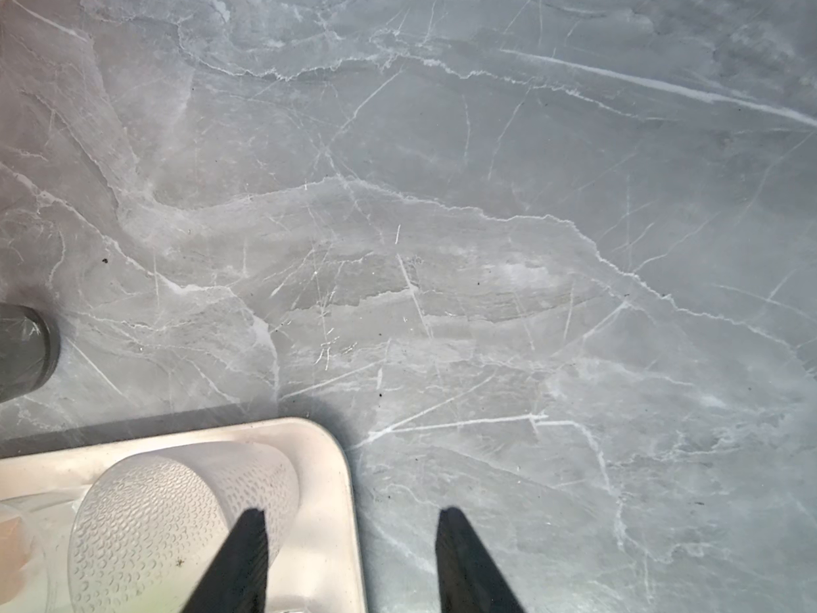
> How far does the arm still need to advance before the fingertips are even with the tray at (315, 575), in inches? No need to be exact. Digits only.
4
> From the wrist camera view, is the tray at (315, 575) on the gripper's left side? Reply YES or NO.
YES
